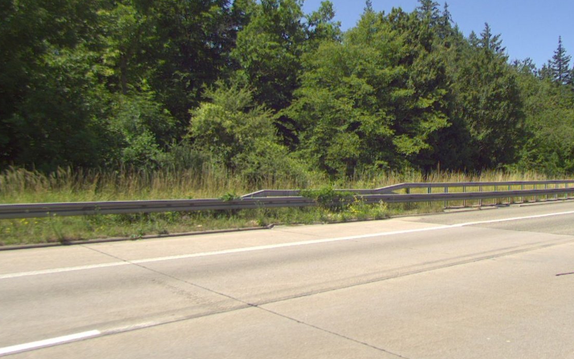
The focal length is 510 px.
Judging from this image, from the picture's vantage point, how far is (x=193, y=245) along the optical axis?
37.9 ft

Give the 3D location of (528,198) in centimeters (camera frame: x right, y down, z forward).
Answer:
(1267, 95, 2595)

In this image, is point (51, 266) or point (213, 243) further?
point (213, 243)

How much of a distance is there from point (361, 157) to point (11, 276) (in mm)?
23076

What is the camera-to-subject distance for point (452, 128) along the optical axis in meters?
33.5

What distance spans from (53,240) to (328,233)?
21.1 feet

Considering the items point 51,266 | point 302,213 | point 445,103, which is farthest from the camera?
point 445,103

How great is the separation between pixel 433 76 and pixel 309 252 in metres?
20.7

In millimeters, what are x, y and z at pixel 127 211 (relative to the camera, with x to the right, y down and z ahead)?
(-3965, 759, 13194)

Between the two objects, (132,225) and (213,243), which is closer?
(213,243)

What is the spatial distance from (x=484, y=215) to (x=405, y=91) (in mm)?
10589

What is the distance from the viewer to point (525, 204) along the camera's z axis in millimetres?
24322

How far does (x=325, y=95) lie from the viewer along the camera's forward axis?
34.2 m

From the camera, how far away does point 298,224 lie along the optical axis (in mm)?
15951

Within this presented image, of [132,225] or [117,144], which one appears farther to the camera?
[117,144]

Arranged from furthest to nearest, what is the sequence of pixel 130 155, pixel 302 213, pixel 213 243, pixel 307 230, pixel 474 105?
pixel 474 105 > pixel 130 155 > pixel 302 213 > pixel 307 230 > pixel 213 243

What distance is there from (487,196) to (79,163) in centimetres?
1689

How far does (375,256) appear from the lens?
9.49m

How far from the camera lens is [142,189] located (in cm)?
1632

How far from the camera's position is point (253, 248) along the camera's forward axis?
10.9 metres

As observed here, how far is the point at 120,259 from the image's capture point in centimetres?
976

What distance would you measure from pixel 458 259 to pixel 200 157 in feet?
37.9

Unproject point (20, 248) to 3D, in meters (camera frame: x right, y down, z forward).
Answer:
(-5.45, 1.37, 11.02)
